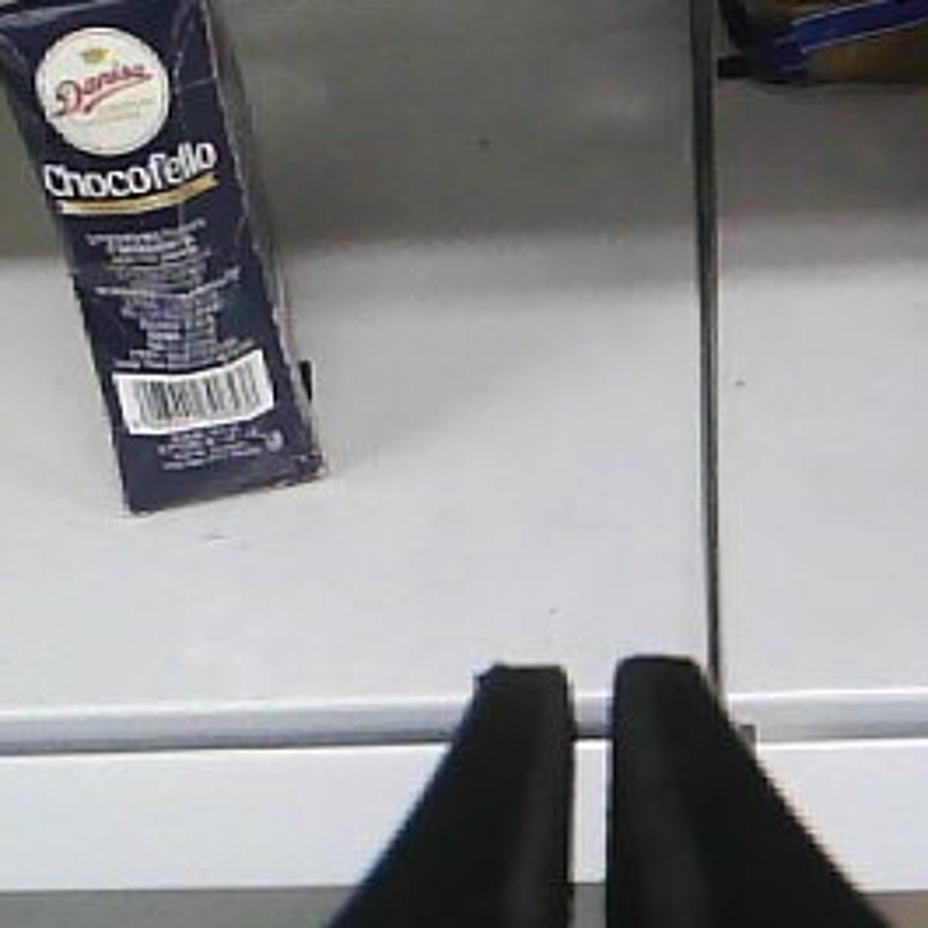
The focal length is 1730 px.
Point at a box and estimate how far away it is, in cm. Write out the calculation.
Pixel: (92, 12)
Edges: (33, 156), (244, 103)
Size in the image = √((244 − 33)² + (156 − 103)²) = 218 px
True size ≈ 4.1 cm
Distance = focal length × true size / size in the image = 1730 × 4.1 / 218 = 32.5 cm
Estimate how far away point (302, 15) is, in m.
0.592
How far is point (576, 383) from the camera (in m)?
0.399
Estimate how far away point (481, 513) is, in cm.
36.3
